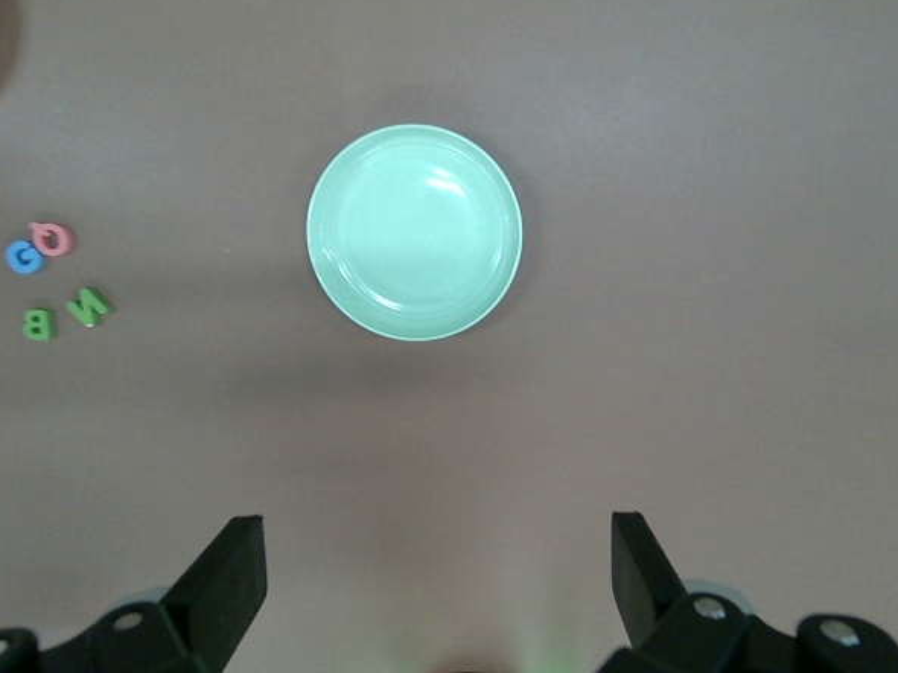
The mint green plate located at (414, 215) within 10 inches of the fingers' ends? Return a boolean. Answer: false
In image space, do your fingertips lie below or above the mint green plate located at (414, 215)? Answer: below
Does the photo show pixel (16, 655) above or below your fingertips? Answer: below
